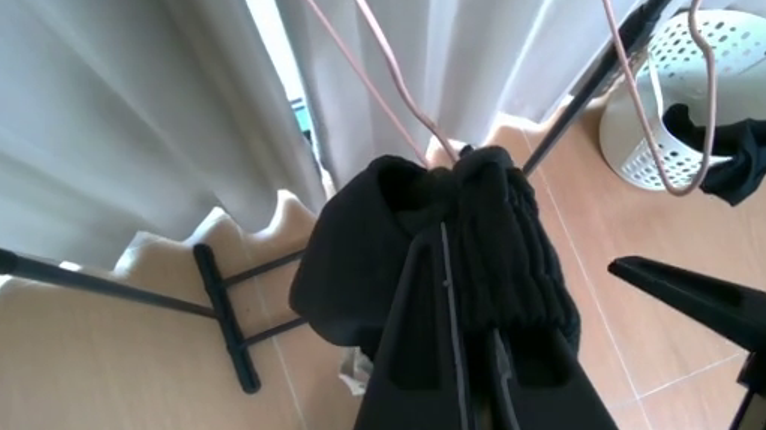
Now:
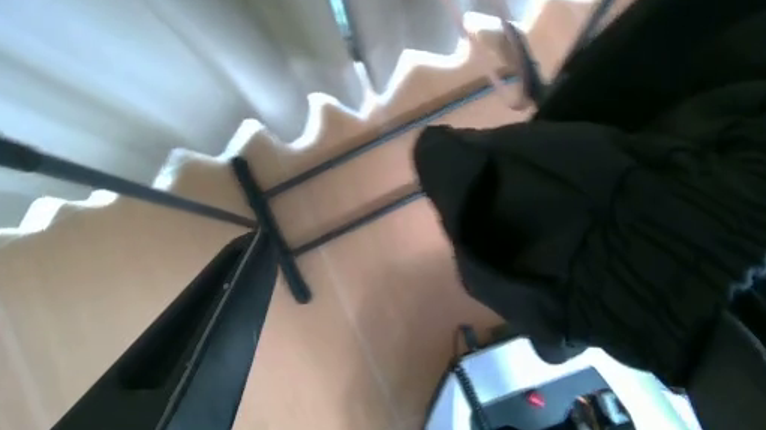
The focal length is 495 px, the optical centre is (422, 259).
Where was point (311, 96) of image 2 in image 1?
[277, 192]
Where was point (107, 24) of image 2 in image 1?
[94, 132]
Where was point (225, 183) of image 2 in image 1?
[187, 267]
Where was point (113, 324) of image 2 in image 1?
[46, 404]
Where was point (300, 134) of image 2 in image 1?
[266, 225]
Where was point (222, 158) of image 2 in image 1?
[187, 243]
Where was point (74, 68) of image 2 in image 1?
[55, 165]
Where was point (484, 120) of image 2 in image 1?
hidden
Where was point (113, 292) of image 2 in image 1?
[51, 371]
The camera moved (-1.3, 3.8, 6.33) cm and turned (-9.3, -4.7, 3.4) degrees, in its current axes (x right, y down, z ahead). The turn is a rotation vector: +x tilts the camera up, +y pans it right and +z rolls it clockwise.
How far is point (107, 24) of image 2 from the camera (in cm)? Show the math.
Match in image 1: (94, 132)
Lens distortion: small
With the camera's turn undone = (94, 132) rotated by (9.3, 4.7, -3.4) degrees = (125, 70)
Shift in y = 70 - 24 = 46 px
Pixels from centre = 70 - 259 = -189 px
Depth = (focal length · move down - pixels from centre · move ahead) / shift = (495 · 3.8 - (-189) · 6.33) / 46 = (1881 - (-1196.37)) / 46 = 3077.37 / 46 = 66.9 cm
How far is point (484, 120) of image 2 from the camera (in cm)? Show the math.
Match in image 1: hidden, so can't triangulate
Depth by eye ≈ 122.7 cm
